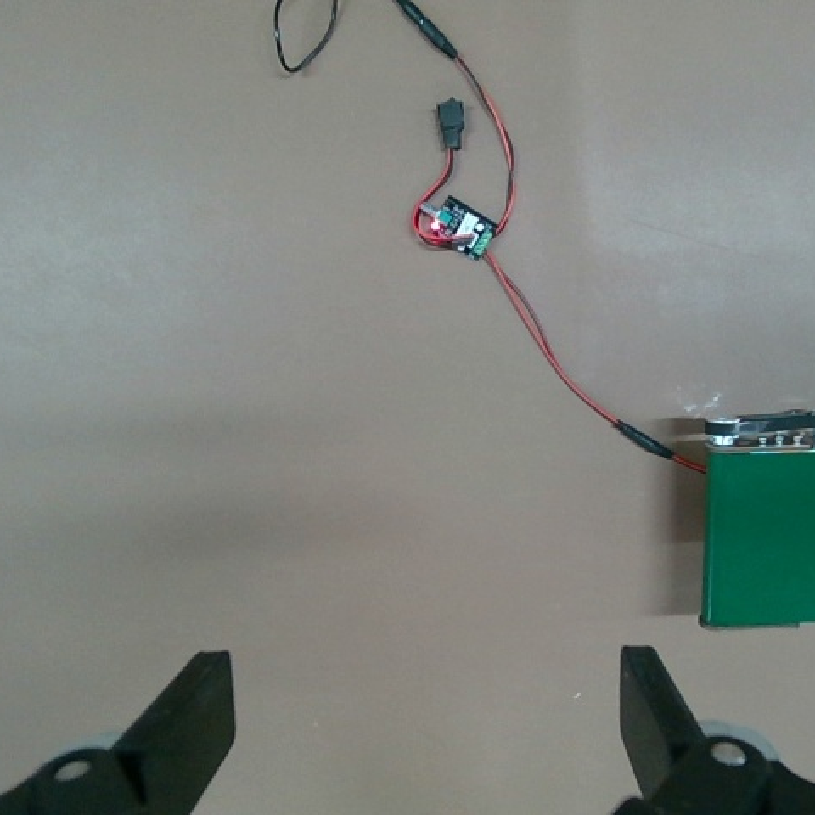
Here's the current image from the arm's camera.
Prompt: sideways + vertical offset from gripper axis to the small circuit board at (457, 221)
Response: 0.003 m left and 0.190 m up

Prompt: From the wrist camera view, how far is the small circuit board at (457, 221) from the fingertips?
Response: ~0.448 m

